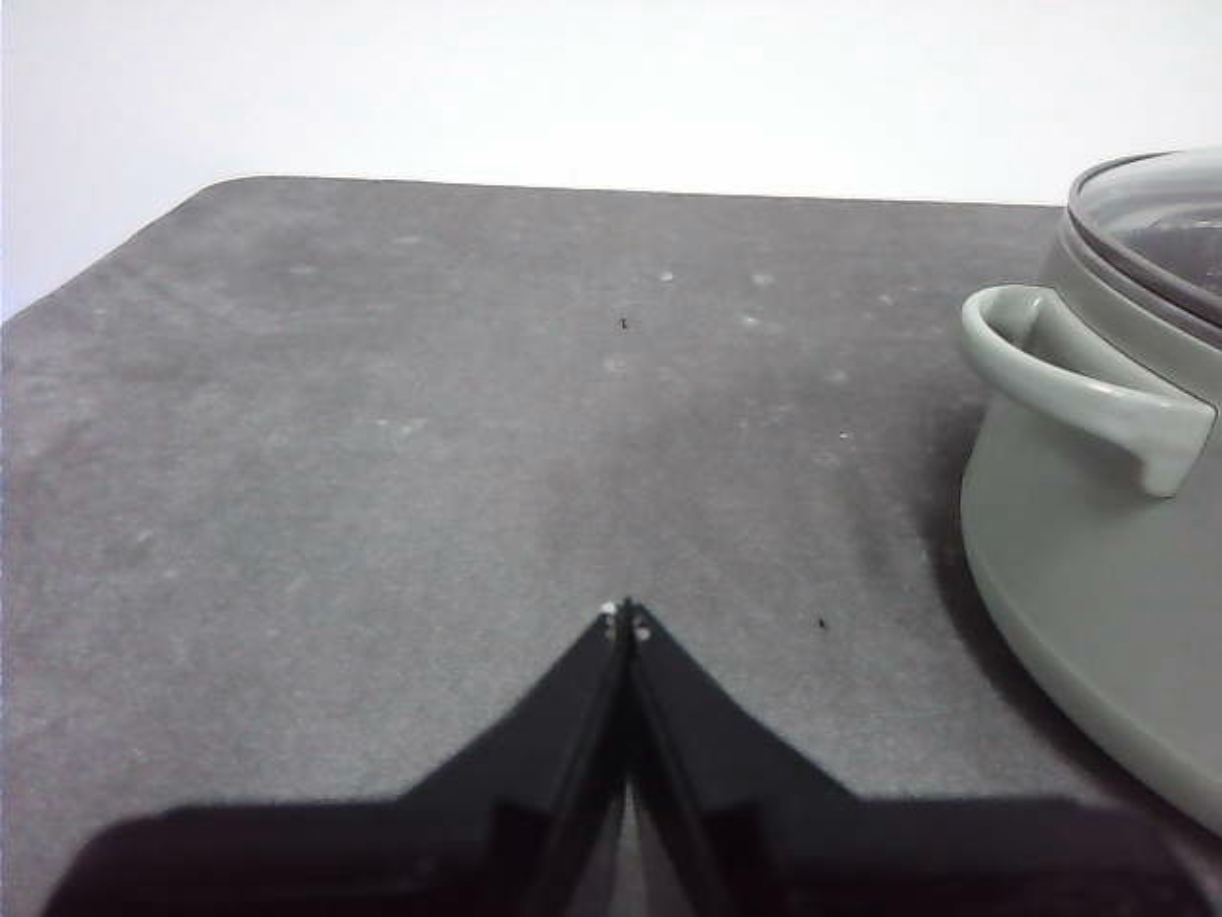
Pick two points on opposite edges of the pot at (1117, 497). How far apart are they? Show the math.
Real size ≈ 17.9 cm
Edges: (1091, 170), (1091, 738)
Size in pixels = 738 - 170 = 568 px
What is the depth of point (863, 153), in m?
0.713
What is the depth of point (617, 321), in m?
0.515
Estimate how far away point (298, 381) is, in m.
0.439
